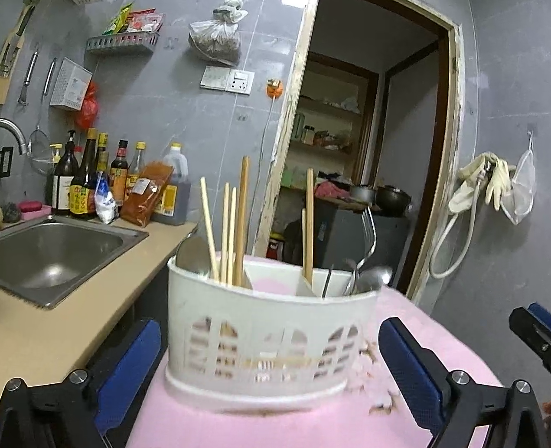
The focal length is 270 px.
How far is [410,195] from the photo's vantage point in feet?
4.805

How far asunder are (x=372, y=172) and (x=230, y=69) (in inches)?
62.89

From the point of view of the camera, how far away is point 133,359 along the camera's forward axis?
78 mm

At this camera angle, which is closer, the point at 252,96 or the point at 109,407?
the point at 109,407

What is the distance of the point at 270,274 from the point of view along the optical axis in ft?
0.835

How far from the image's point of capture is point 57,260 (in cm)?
56.4

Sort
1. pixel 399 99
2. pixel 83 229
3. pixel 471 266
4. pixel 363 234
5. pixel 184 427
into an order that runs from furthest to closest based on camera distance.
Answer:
pixel 399 99 > pixel 363 234 > pixel 471 266 > pixel 83 229 > pixel 184 427

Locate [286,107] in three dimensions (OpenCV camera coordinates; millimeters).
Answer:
(39, -401, 857)

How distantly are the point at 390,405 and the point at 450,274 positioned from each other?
100.4 centimetres

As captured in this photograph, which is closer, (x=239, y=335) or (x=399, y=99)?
(x=239, y=335)

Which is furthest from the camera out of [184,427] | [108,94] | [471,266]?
[471,266]

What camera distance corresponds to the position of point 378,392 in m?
0.245

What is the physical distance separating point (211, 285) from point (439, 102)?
133.7 centimetres

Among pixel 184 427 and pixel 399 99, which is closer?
pixel 184 427

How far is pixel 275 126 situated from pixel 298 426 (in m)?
0.844

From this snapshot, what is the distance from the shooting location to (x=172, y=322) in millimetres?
188

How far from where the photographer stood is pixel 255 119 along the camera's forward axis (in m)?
0.848

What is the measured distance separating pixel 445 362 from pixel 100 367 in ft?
1.453

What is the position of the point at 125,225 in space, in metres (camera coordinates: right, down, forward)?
(-0.432, -0.003, 0.682)

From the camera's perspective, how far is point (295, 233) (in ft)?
6.218

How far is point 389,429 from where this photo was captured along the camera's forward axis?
18.9cm

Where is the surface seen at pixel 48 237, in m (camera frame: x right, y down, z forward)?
(-0.631, 0.024, 0.543)

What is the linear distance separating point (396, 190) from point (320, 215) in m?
0.481
